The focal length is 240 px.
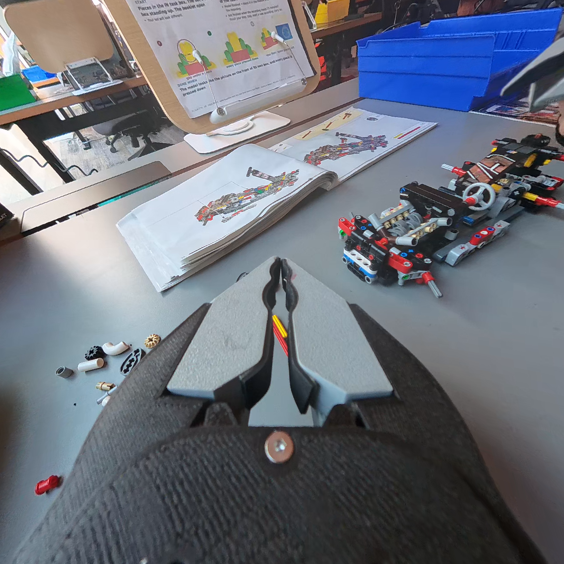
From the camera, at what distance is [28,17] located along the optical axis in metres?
0.954

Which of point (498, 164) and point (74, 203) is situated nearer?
point (498, 164)

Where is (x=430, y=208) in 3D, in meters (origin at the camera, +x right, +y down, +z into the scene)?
(0.133, -0.066, 0.213)

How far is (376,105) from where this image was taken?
21.10 inches

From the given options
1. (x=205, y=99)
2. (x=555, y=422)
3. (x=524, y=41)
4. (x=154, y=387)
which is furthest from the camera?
(x=524, y=41)

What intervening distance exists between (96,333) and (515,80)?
1.532 feet

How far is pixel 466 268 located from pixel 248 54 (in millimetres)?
494

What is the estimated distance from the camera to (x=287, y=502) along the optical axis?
0.043m

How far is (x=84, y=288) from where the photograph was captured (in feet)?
0.889

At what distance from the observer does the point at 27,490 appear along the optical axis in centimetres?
15.0

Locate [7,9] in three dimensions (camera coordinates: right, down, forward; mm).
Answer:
(-1056, -1048, 911)

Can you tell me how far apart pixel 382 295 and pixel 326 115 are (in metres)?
0.515

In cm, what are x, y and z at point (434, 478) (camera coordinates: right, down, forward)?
(2.9, 3.8, 4.6)

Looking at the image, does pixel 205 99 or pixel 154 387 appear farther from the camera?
pixel 205 99

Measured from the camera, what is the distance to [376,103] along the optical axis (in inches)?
21.47

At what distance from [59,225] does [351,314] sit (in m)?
0.483

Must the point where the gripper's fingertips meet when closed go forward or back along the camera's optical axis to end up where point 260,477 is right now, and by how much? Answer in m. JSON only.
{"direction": "back", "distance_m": 0.107}

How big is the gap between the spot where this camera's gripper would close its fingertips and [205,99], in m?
0.395

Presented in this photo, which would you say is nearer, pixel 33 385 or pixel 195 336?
pixel 195 336

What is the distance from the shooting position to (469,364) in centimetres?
16.2

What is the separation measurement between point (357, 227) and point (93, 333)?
0.274 meters

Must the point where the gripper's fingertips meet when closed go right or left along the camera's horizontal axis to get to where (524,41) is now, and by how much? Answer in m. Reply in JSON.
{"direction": "right", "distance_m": 0.470}

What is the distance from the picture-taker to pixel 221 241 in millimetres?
257

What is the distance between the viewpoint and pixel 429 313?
0.190 m

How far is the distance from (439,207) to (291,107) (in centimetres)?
58.5

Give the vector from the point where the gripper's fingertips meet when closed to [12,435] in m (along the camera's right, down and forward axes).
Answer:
(-0.198, 0.128, 0.021)

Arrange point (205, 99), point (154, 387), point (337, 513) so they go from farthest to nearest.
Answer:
point (205, 99) → point (154, 387) → point (337, 513)
